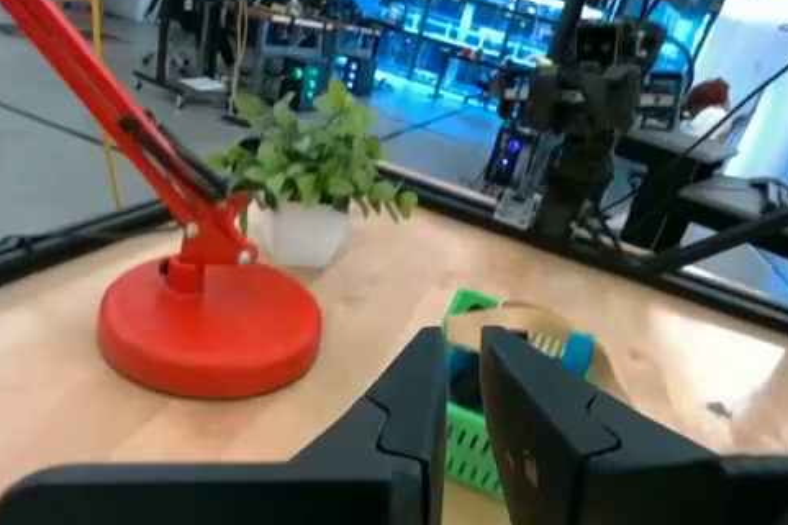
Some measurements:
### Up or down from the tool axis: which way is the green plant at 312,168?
down

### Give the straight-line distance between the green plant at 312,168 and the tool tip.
13.5 inches

